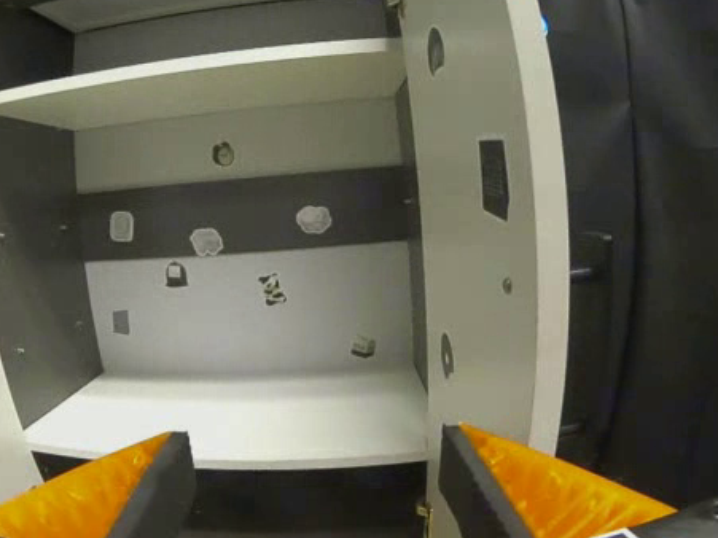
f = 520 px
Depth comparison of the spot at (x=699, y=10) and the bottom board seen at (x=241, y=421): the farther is the spot at (x=699, y=10).
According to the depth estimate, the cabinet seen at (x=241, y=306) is 76 cm from the camera.
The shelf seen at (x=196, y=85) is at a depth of 46 cm.
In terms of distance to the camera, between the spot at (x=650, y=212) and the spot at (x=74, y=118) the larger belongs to the spot at (x=650, y=212).
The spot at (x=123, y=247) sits 71 cm from the camera.
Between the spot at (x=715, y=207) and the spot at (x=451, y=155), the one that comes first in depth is the spot at (x=451, y=155).
